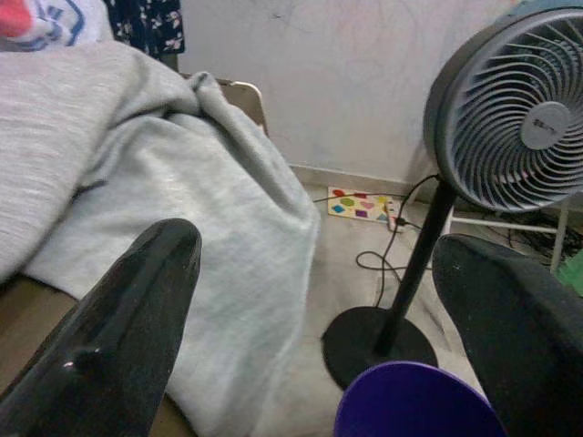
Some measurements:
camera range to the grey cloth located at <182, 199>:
16.1 centimeters
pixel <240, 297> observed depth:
17.2 centimeters
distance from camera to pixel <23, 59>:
15.5 centimeters
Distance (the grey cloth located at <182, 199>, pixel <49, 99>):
6.2 centimeters
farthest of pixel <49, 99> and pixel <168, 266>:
pixel <49, 99>
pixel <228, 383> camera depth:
16.6 centimeters
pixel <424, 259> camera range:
75.4 centimeters
